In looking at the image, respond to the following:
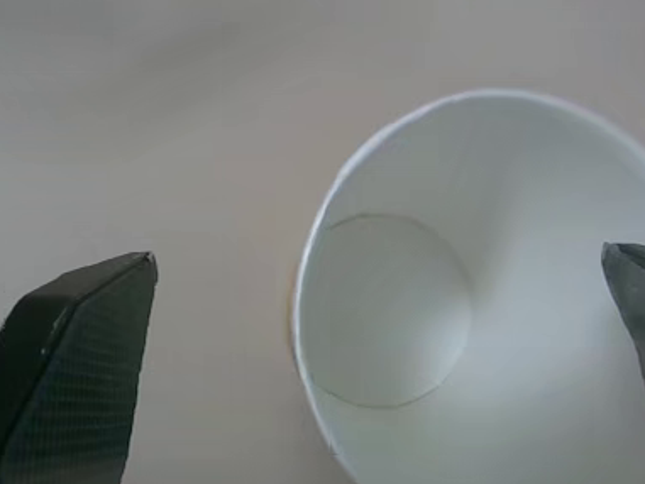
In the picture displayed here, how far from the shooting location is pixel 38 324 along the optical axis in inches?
2.76

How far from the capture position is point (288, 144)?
0.19 m

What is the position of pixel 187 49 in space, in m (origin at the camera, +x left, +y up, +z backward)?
(0.038, 0.054, -0.186)

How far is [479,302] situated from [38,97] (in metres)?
0.13

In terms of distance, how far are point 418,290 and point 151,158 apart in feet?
0.27

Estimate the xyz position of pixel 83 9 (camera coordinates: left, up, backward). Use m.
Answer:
(0.067, 0.065, -0.183)

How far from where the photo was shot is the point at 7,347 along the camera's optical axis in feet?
0.22

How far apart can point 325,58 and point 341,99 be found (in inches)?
0.51

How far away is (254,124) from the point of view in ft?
0.61

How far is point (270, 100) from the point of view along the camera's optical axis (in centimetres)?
18.9

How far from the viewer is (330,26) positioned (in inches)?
7.66

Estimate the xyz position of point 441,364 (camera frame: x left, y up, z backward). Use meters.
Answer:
(-0.033, -0.034, -0.187)

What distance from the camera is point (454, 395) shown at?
0.593 feet

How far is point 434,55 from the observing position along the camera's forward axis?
0.659 feet

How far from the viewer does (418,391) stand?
184mm
